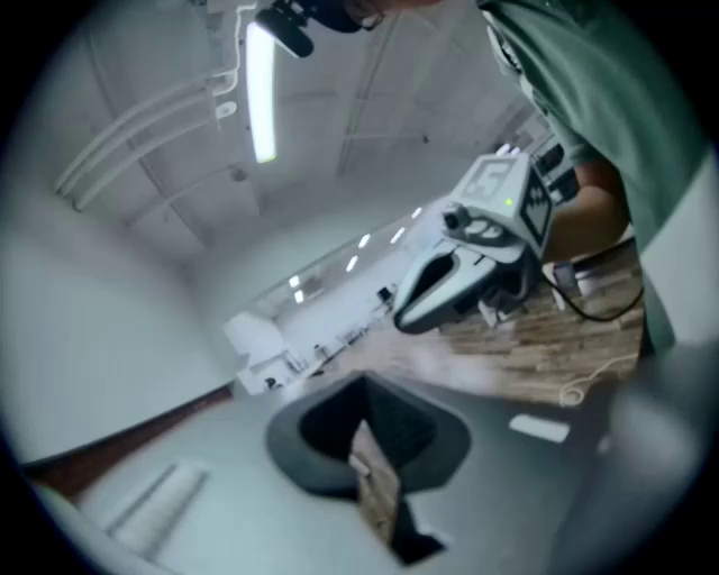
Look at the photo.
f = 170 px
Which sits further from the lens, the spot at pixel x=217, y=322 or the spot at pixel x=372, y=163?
spot at pixel x=372, y=163
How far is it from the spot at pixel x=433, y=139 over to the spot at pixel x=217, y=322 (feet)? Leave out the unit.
17.5
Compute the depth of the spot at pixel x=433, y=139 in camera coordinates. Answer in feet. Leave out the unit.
9.9
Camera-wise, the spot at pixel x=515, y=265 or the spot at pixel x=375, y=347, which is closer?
spot at pixel x=515, y=265
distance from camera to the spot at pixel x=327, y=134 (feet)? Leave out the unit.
6.1
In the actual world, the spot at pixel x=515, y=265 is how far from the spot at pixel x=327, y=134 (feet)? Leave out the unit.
9.3
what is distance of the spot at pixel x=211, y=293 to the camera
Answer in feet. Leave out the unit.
6.0
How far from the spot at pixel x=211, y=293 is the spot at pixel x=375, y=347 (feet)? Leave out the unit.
13.6
